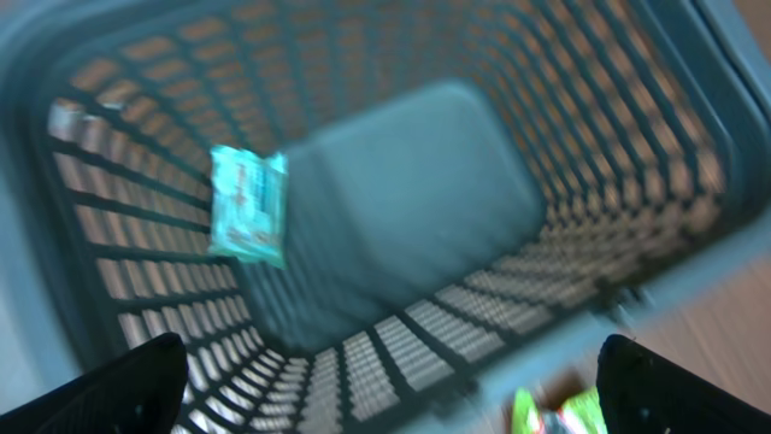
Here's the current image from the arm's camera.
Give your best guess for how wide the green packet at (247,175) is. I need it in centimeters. ~7.2 centimetres
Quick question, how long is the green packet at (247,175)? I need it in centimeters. ~11.9 centimetres
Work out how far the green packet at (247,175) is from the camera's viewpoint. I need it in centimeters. ~41.1 centimetres
